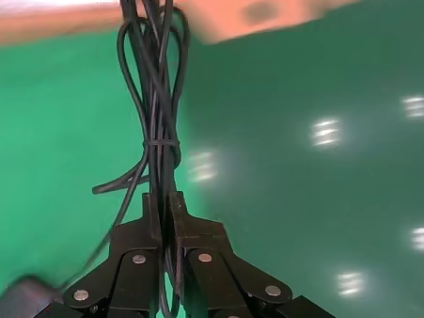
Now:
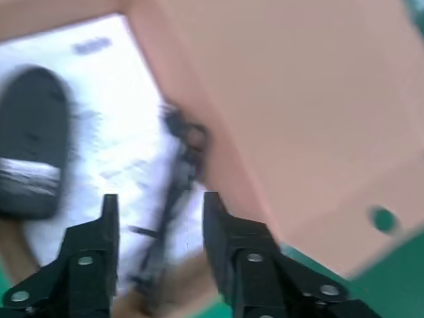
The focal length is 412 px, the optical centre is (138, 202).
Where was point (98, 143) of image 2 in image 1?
out of view
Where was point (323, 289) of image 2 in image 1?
on the gripper
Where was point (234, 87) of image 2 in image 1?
out of view
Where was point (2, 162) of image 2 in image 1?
out of view
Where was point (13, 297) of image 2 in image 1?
on the gripper
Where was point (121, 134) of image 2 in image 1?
out of view
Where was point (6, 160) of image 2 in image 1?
out of view
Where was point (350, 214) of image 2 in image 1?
out of view
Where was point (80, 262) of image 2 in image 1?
on the gripper
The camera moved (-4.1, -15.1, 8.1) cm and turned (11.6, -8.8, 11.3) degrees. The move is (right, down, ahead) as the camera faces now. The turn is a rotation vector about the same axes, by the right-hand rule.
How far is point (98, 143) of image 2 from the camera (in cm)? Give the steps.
Match in image 1: out of view, so can't triangulate
Depth by eye: about 32.1 cm
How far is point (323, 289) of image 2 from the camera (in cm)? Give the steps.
Match in image 1: it moves with the camera, so can't triangulate
Depth by eye: about 11.3 cm
